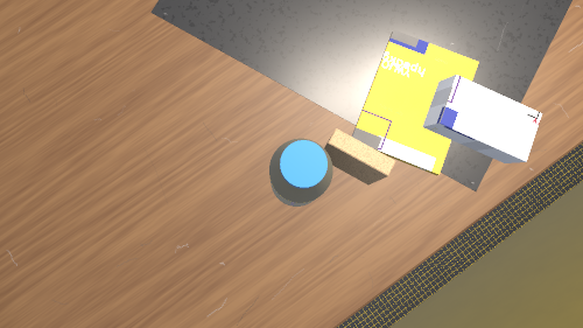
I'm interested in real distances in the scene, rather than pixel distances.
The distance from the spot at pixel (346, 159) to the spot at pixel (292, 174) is 0.084 m.
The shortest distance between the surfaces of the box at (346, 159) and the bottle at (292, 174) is 0.005 m.
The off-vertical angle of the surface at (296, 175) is 90°.
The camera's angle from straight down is 6°.
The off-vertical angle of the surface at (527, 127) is 80°.
